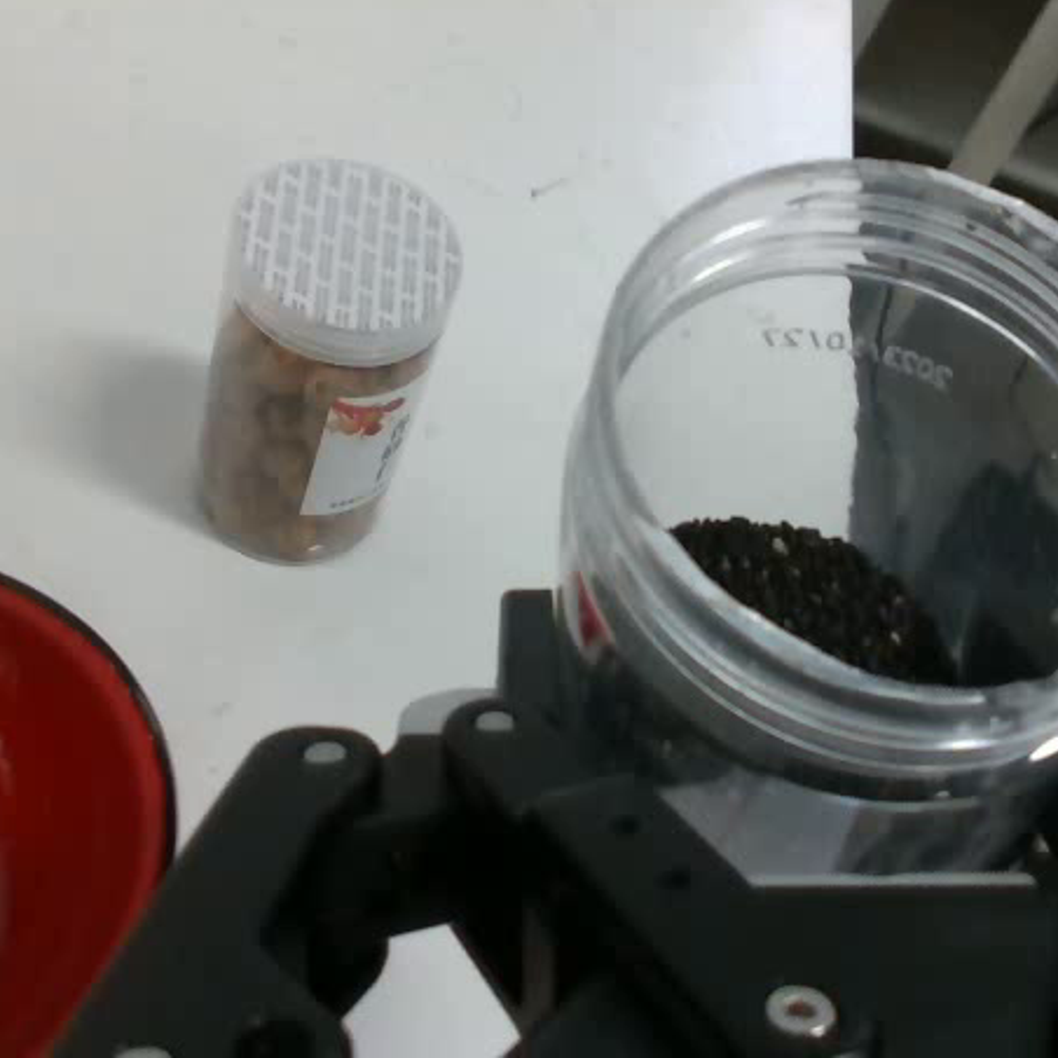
**Question:** How wide does the jar near (345, 263) measure?
**Answer:** about 6.1 cm

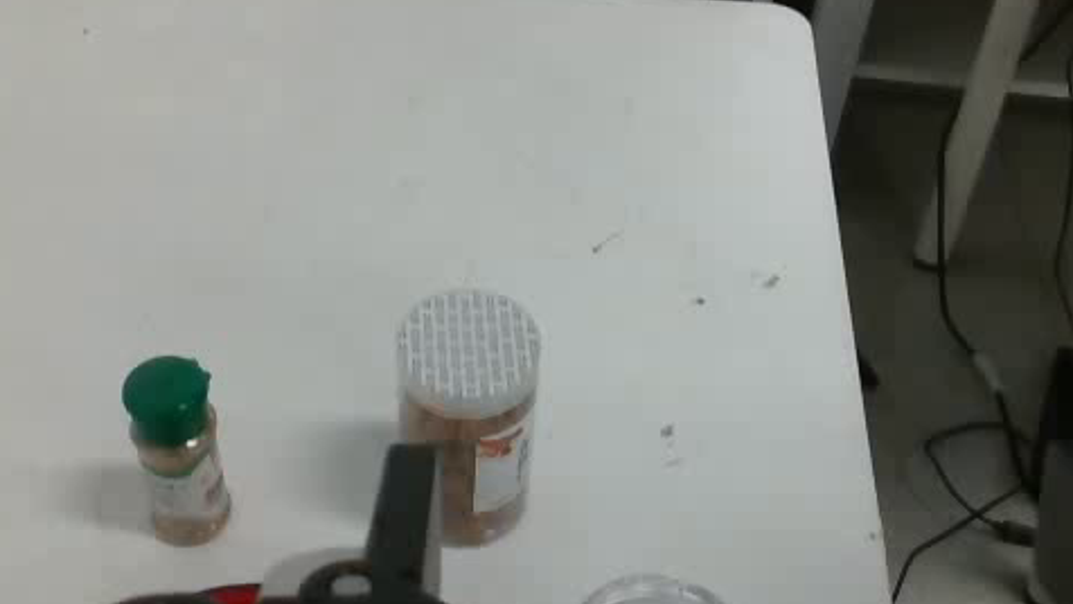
**Question:** How wide does the small green-capped spice bottle measure?
**Answer:** about 3.2 cm

